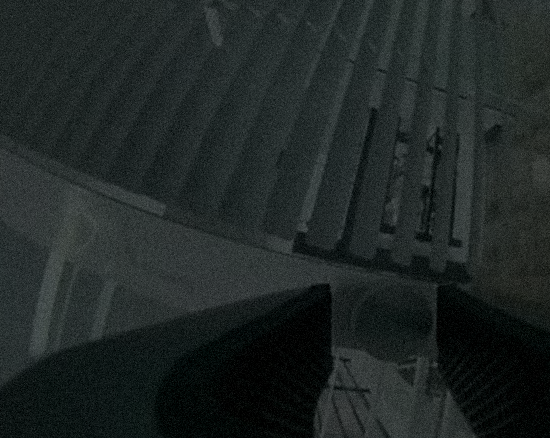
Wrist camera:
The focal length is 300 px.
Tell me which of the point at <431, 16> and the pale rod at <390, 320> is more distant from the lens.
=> the point at <431, 16>
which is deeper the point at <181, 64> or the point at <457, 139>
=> the point at <181, 64>
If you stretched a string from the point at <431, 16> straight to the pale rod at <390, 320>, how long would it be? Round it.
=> 9 in
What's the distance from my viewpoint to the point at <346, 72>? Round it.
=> 7 in
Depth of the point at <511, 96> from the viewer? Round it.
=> 6 in
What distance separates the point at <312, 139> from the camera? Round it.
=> 6 in
